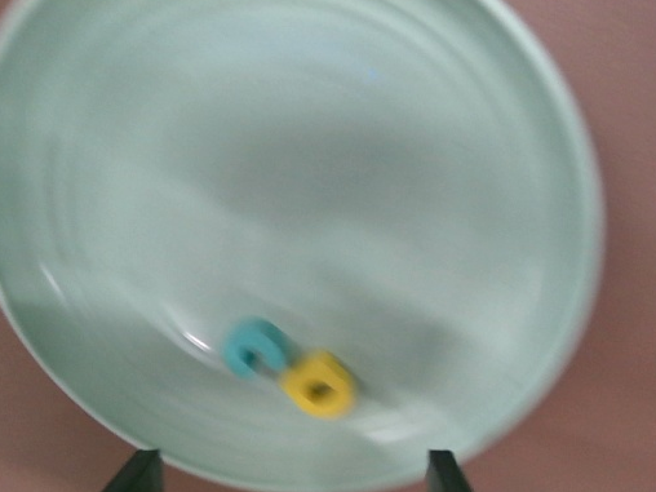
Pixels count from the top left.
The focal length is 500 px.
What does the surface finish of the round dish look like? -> It looks smooth and glossy, with bright reflections on it.
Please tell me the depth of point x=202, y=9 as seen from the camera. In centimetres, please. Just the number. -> 14.8
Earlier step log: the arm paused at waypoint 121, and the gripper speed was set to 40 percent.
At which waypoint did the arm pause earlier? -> The arm paused at waypoint 121.
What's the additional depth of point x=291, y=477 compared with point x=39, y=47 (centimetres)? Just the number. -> 5.2
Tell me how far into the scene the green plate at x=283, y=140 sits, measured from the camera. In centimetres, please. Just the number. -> 16.5
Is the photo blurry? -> Yes, the photo is blurry.
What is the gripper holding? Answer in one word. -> Nothing
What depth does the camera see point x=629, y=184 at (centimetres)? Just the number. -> 16.1
